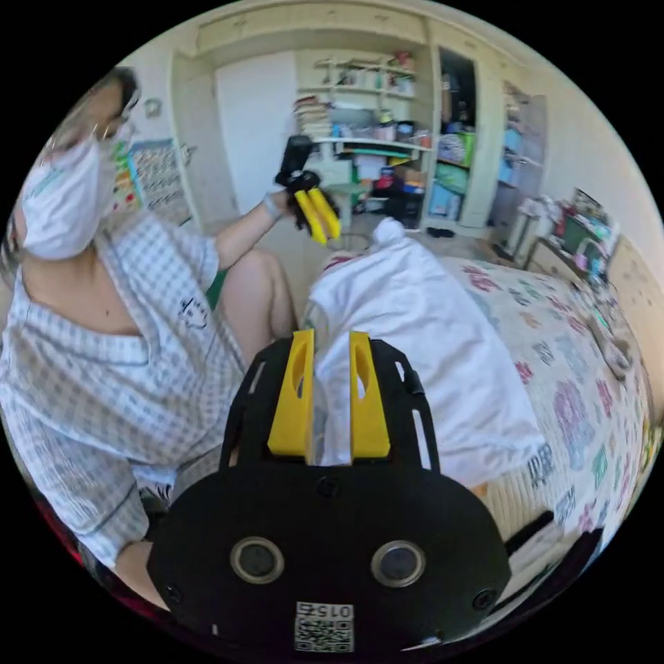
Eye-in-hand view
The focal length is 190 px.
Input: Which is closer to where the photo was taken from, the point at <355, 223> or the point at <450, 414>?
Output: It's the point at <450, 414>.
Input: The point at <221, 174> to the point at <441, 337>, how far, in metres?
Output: My estimate is 3.03m.
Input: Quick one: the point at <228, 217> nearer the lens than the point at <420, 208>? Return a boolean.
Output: false
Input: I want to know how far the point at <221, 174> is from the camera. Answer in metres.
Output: About 1.77m.
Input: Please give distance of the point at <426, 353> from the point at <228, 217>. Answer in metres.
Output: It comes to 3.02m.
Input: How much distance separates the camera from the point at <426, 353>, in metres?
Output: Roughly 0.31m from the viewpoint.
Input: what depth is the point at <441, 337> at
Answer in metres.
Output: Maybe 0.33m.
